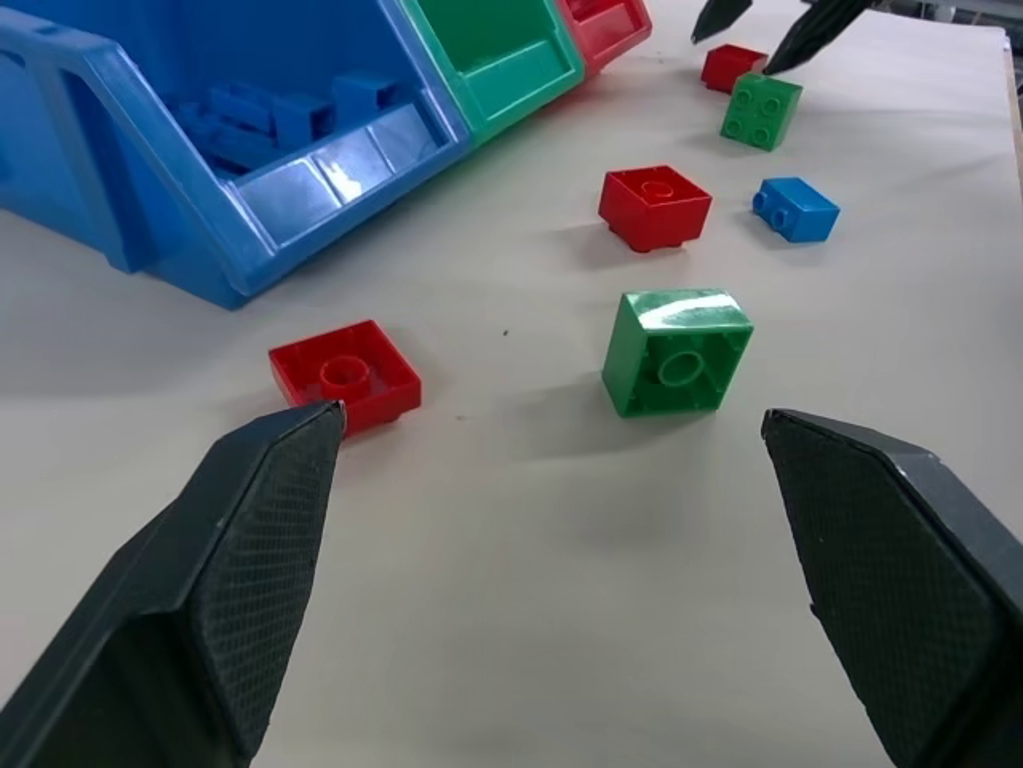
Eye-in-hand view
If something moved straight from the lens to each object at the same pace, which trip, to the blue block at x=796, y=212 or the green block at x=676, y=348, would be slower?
the blue block
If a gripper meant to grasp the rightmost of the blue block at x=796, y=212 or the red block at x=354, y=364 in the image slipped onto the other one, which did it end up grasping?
the red block
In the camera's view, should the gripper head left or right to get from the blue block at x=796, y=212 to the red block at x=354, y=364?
left
